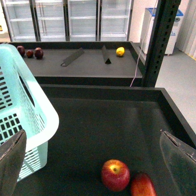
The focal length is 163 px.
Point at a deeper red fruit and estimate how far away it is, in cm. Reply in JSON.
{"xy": [143, 185], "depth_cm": 42.8}
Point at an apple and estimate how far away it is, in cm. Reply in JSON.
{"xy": [114, 174], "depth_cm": 44.5}
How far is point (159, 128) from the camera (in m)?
0.67
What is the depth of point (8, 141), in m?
0.09
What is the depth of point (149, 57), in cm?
76.9
